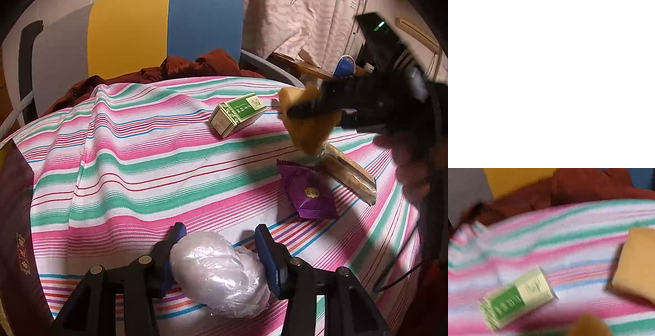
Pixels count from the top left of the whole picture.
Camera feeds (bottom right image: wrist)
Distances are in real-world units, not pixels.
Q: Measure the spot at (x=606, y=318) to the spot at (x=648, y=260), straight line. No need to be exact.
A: I'd say 7 centimeters.
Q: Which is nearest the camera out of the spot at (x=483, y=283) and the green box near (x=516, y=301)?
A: The green box near (x=516, y=301) is nearer.
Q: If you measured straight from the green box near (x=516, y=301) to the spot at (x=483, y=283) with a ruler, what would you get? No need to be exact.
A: About 10 centimeters.
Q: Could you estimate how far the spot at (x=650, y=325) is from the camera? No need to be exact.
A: 13 centimeters or so.
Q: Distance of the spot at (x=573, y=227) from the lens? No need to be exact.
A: 23 centimeters from the camera.
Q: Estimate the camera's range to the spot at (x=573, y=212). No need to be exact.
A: The spot at (x=573, y=212) sits about 25 centimeters away.
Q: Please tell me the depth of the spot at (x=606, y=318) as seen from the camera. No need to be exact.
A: Roughly 14 centimeters.
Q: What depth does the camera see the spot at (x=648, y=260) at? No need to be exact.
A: It's 13 centimeters away.
